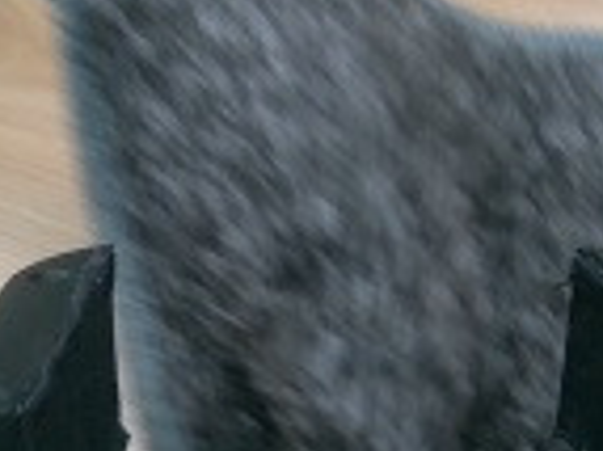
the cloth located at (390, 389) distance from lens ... 12.8 cm
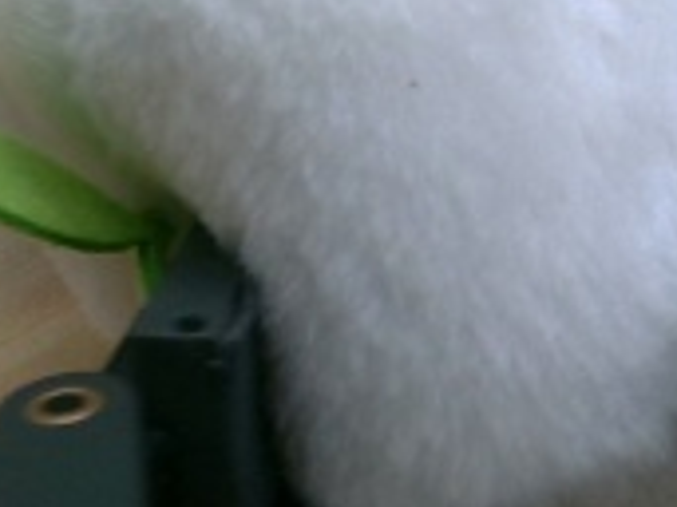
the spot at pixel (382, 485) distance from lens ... 8.3 cm
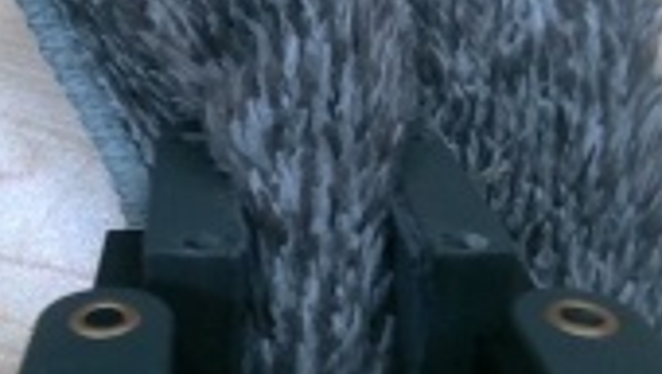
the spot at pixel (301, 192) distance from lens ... 8.0 cm
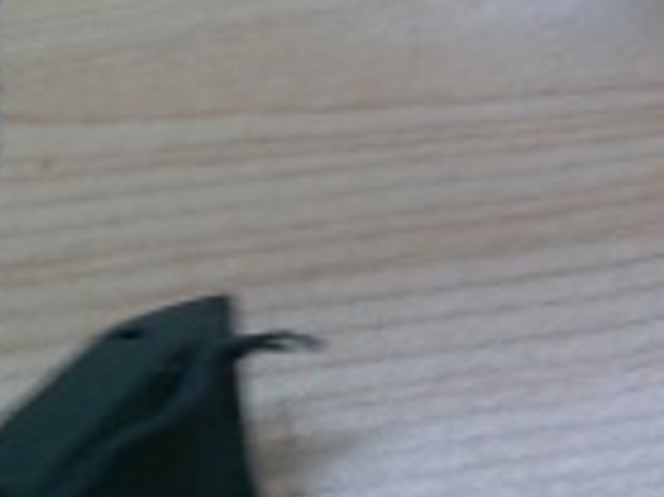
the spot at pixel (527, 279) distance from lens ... 11.3 cm
